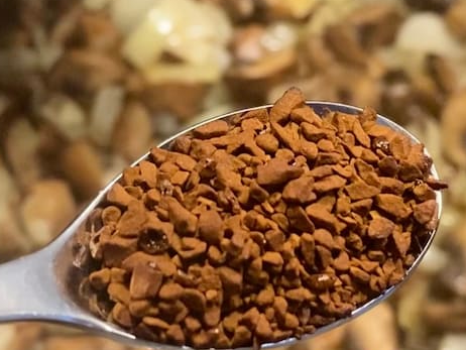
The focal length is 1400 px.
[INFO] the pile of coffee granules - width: 3.0 cm.
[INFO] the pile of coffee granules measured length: 4.8 cm.
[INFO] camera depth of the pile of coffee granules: 18.2 cm.
